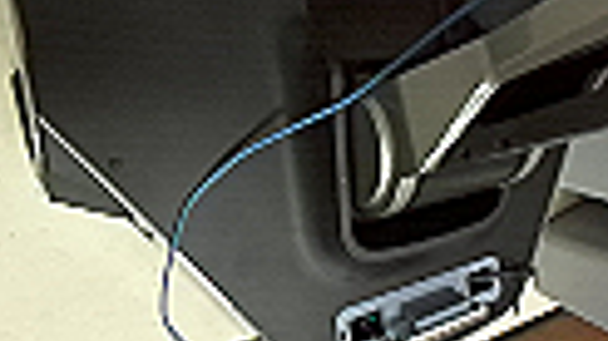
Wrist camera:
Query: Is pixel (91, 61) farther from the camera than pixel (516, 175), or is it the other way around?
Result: Pixel (516, 175)
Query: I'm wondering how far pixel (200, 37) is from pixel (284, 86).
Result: 7.8 cm
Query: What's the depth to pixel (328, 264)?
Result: 41.8 cm
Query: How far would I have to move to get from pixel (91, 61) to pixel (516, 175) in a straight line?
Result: 38.0 cm
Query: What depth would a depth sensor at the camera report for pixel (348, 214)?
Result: 38.6 cm
